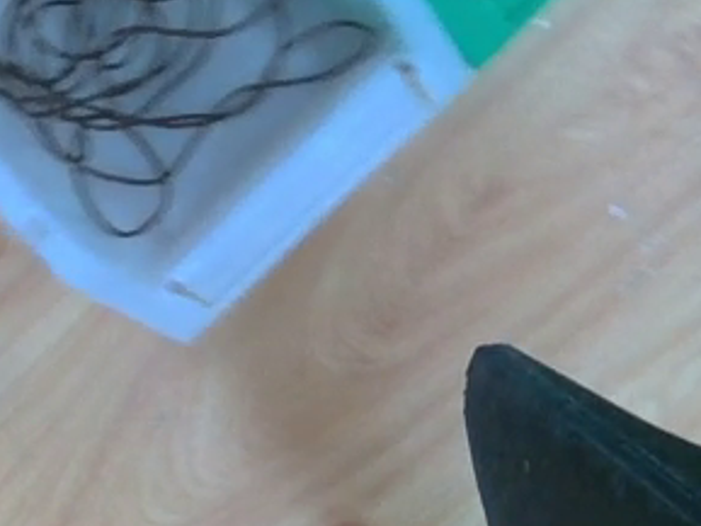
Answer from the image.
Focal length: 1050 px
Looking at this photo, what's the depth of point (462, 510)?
377 millimetres
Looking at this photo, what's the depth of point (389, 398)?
367 millimetres
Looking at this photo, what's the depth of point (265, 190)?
309 millimetres
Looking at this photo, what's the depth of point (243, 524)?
370 millimetres
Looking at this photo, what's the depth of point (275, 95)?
342 millimetres
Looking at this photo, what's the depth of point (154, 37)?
335 millimetres
